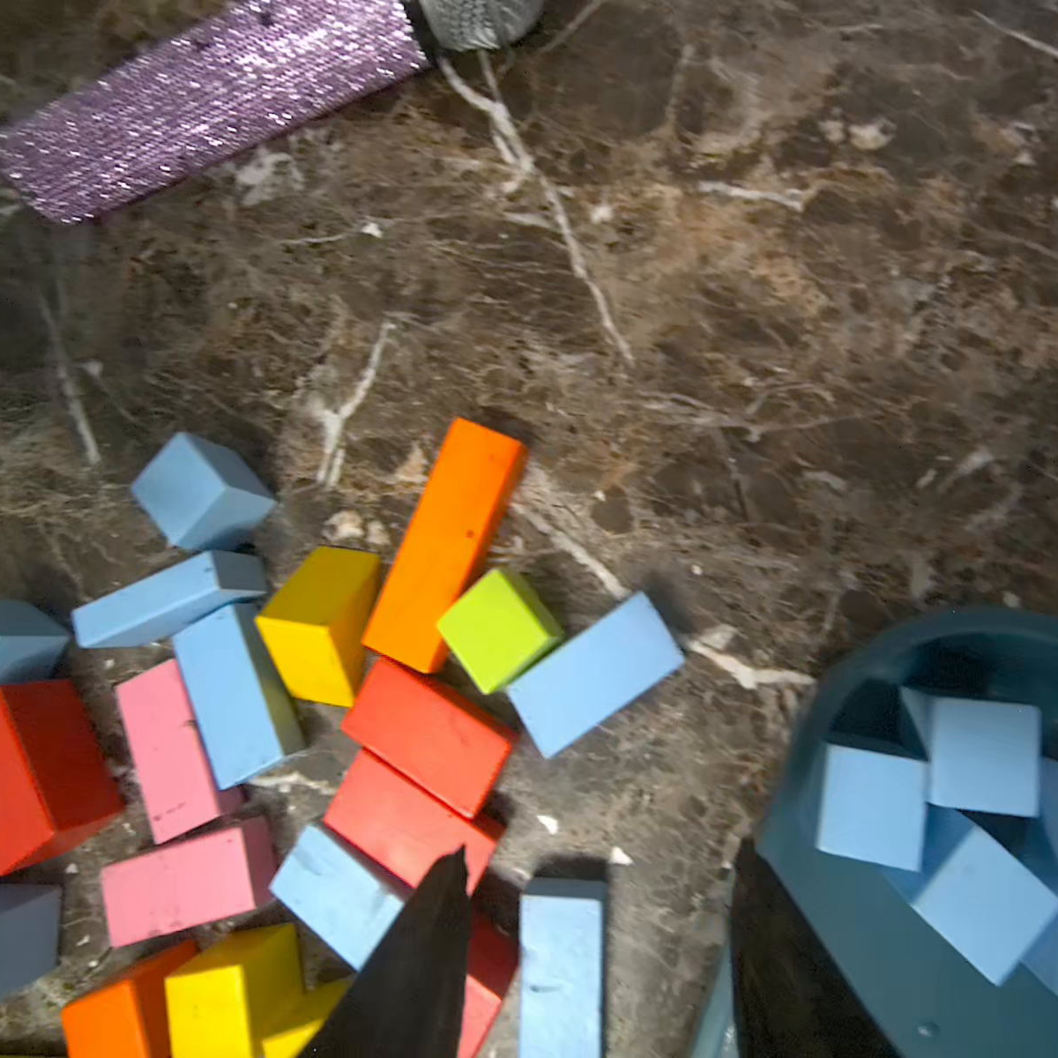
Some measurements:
Euclidean the pink block at (x=181, y=799)–the red block at (x=22, y=747) ... 61 mm
width across the blue block at (x=622, y=655) ... 29 mm
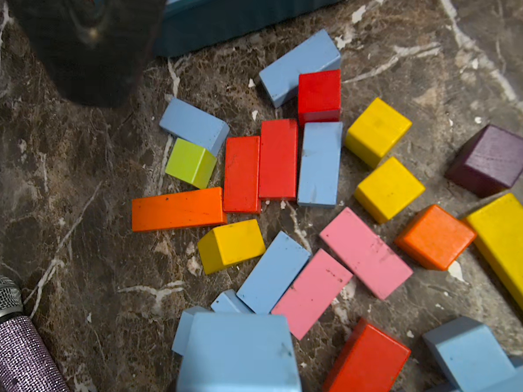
Euclidean the red block at (x=278, y=139)–the pink bar at (x=322, y=280) ... 107 mm
width across the red block at (x=278, y=139) ... 30 mm
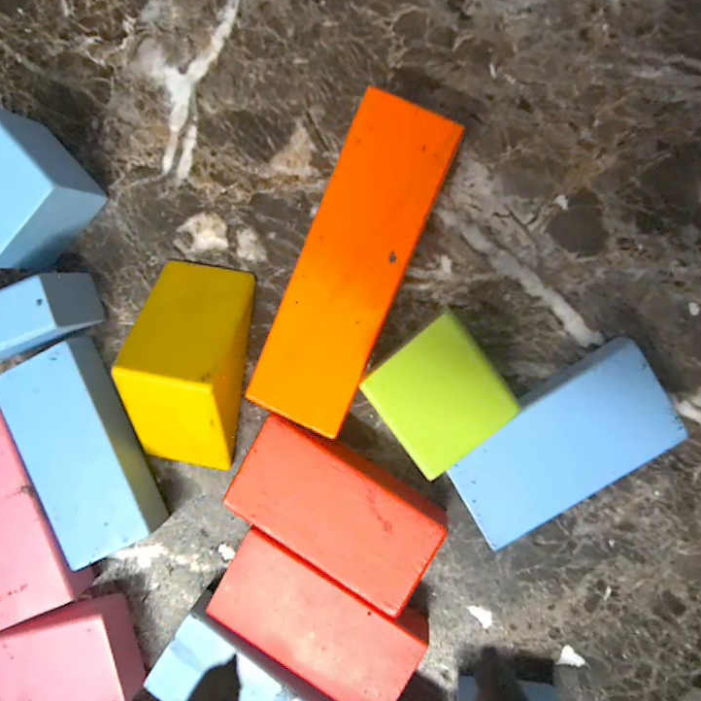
width across the orange bar at (x=400, y=142) ... 28 mm
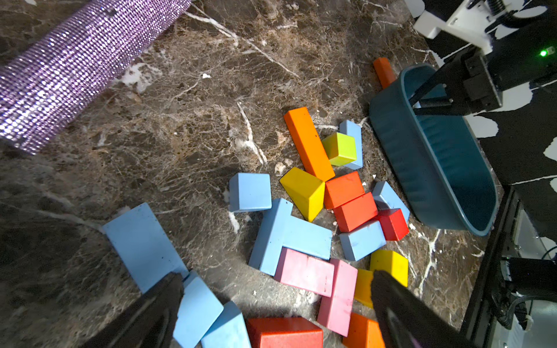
width across the matte sky-blue block at (x=360, y=242) ... 30 mm
